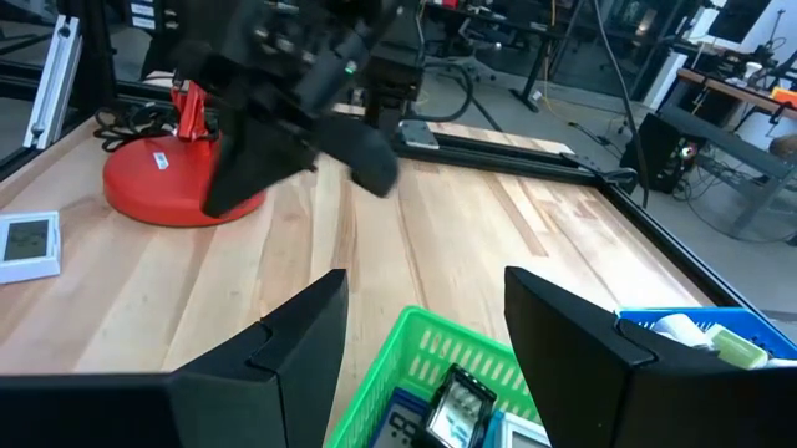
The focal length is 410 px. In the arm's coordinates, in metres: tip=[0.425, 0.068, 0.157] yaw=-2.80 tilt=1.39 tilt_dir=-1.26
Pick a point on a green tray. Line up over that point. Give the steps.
Green tray: at (427, 344)
Spot straight below the gripper: below the image
Offset right in the image: about 0.031 m
Offset up in the image: about 0.100 m
Image right, in the arm's axes = (cos(yaw), sin(yaw)) = (cos(-2.80), sin(-2.80)) = (-0.942, -0.335)
Image up, in the arm's axes = (-sin(yaw), cos(yaw)) = (0.335, -0.942)
Move = offset right * image right + offset up * image up = 0.031 * (-0.942, -0.335) + 0.100 * (0.335, -0.942) = (0.004, -0.105) m
New position = tip + move = (0.425, 0.068) + (0.004, -0.105) = (0.429, -0.037) m
Distance to move = sqrt(0.004^2 + (-0.105)^2) = 0.105 m
Lined up before the move (within 0.02 m)? 0.105 >= 0.02, so no
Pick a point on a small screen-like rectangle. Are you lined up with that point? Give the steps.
Small screen-like rectangle: at (26, 243)
Spot straight below the gripper: below the image
Offset right in the image: about -0.258 m
Offset up in the image: about 0.154 m
Image right, in the arm's axes = (cos(yaw), sin(yaw)) = (cos(-2.80), sin(-2.80)) = (-0.942, -0.335)
Image up, in the arm's axes = (-sin(yaw), cos(yaw)) = (0.335, -0.942)
Move = offset right * image right + offset up * image up = -0.258 * (-0.942, -0.335) + 0.154 * (0.335, -0.942) = (0.295, -0.059) m
New position = tip + move = (0.425, 0.068) + (0.295, -0.059) = (0.720, 0.009) m
Distance to move = sqrt(0.295^2 + (-0.059)^2) = 0.301 m
Lined up (within 0.02 m)? 0.301 >= 0.02, so no
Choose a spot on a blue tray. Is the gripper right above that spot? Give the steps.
Blue tray: at (737, 319)
Spot straight below the gripper: below the image
Offset right in the image: about 0.308 m
Offset up in the image: about 0.168 m
Image right, in the arm's axes = (cos(yaw), sin(yaw)) = (cos(-2.80), sin(-2.80)) = (-0.942, -0.335)
Image up, in the arm's axes = (-sin(yaw), cos(yaw)) = (0.335, -0.942)
Move = offset right * image right + offset up * image up = 0.308 * (-0.942, -0.335) + 0.168 * (0.335, -0.942) = (-0.234, -0.261) m
New position = tip + move = (0.425, 0.068) + (-0.234, -0.261) = (0.191, -0.193) m
Distance to move = sqrt((-0.234)^2 + (-0.261)^2) = 0.351 m
Lined up (within 0.02 m)? 0.351 >= 0.02, so no
